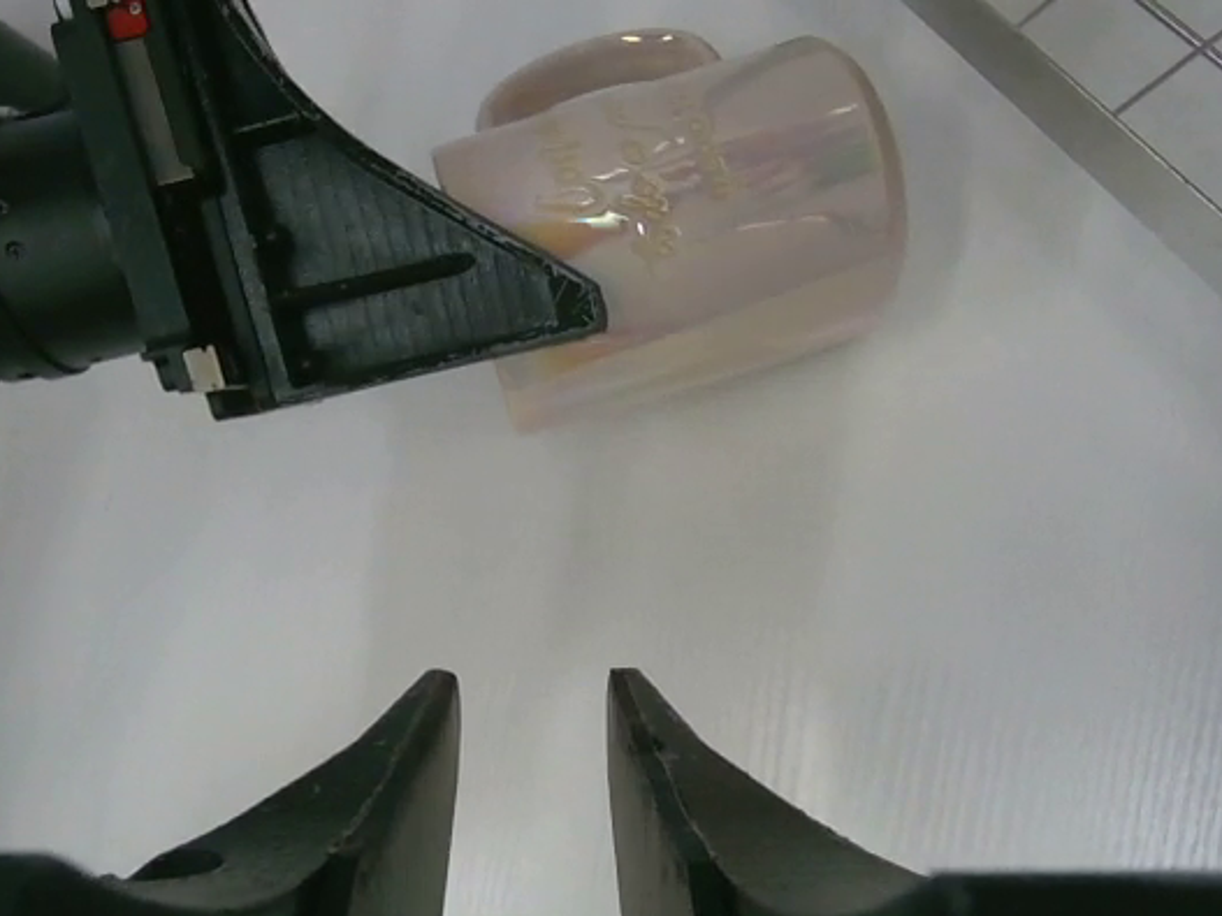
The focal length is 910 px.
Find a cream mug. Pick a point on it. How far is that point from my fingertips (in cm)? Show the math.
Where the fingertips would meet: pixel (531, 687), depth ≈ 14.9 cm
Cream mug: pixel (726, 195), depth ≈ 23.4 cm
Forward = object depth − fingertip depth = 23.4 − 14.9 = 8.5 cm
Right of the fingertips ≈ 4.8 cm
Down from the fingertips ≈ -11.5 cm
Distance = √(forward² + right² + down²) = √(8.5² + 4.8² + (-11.5)²) = 15.1 cm
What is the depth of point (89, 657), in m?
0.438
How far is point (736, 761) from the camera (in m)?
0.303
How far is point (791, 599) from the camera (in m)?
0.301
